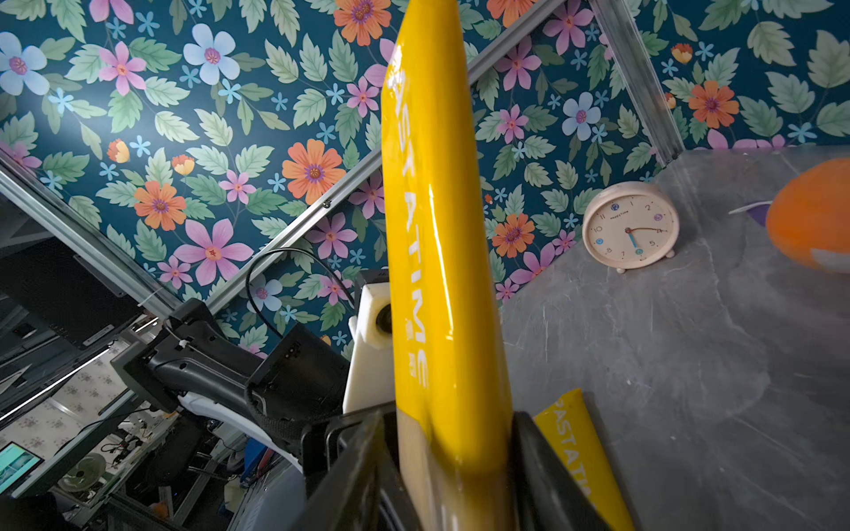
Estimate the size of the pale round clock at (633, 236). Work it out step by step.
True span ~ 13.4 cm
Edge pixels: (616, 184), (643, 266)
Span in pixels = sqrt((643 - 616)**2 + (266 - 184)**2) = 86 px
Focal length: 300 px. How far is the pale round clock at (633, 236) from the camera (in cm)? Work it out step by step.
Depth = focal length * true span / span in pixels = 300 * 13.4 / 86 = 46.7 cm
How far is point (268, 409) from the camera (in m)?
0.248
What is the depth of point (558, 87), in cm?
61.9
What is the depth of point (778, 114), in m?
0.459
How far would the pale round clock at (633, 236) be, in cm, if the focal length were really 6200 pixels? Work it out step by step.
Depth = focal length * true span / span in pixels = 6200 * 13.4 / 86 = 966.0 cm
